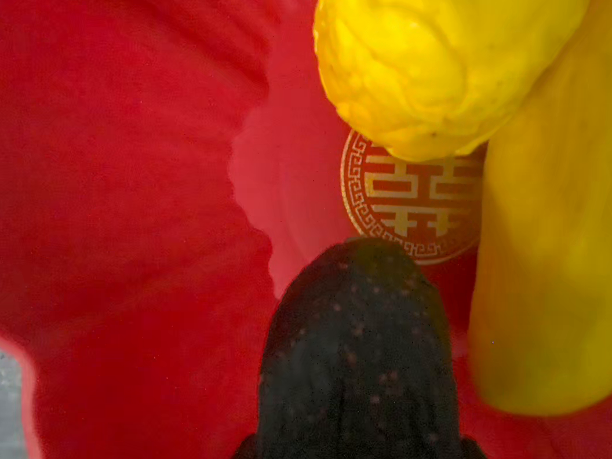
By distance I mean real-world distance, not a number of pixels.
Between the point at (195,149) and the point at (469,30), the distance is 9.2 centimetres.
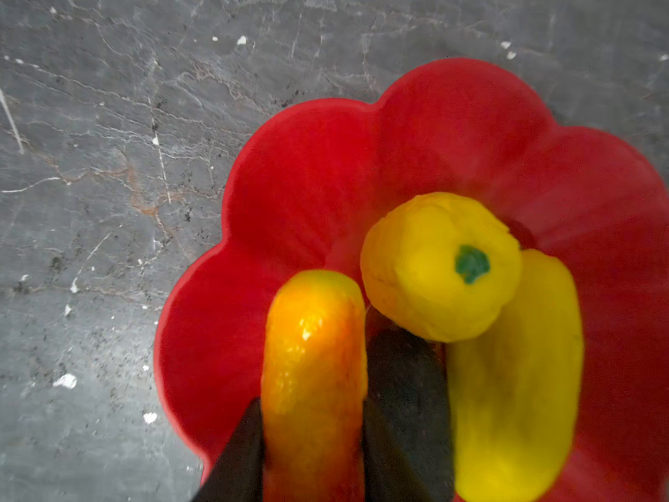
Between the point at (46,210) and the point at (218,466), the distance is 18.1 centimetres.
